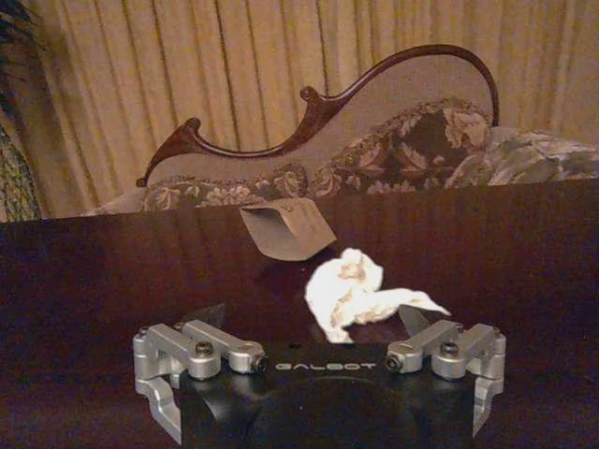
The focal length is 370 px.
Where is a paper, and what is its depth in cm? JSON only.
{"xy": [275, 224], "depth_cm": 41.6}
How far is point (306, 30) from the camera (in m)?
1.989
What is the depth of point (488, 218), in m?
0.427
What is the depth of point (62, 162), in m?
2.391
